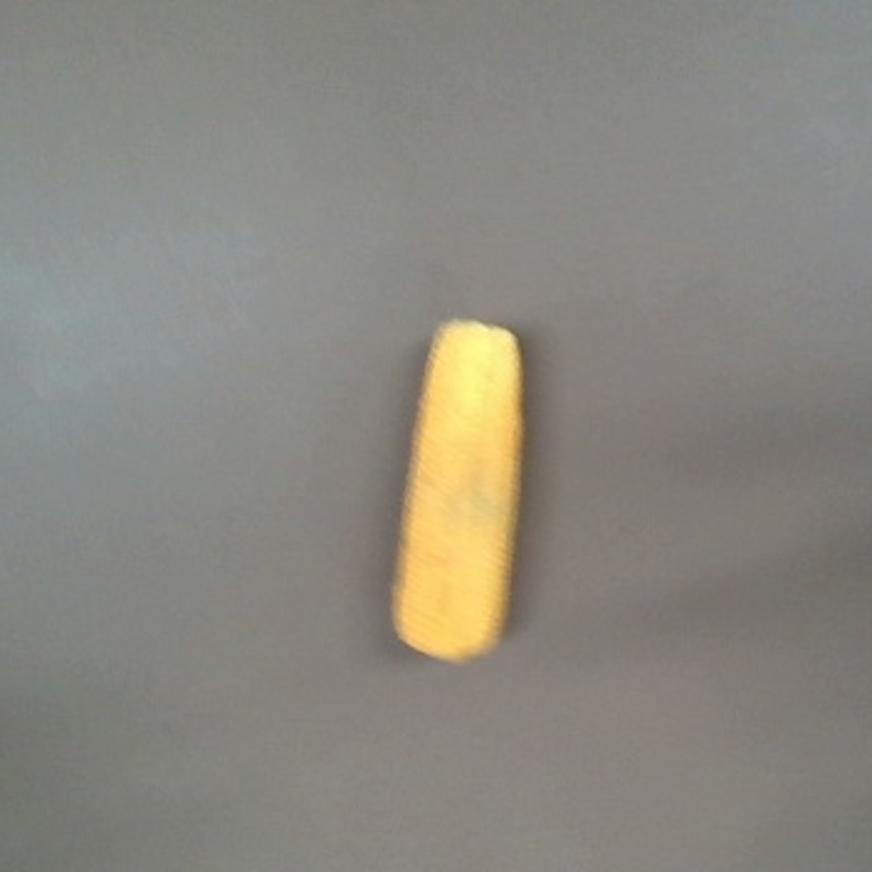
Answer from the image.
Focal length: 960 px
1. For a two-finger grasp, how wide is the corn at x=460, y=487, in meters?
About 0.052m
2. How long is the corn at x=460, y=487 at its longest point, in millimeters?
About 155mm
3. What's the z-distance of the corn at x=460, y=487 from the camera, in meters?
About 0.432m
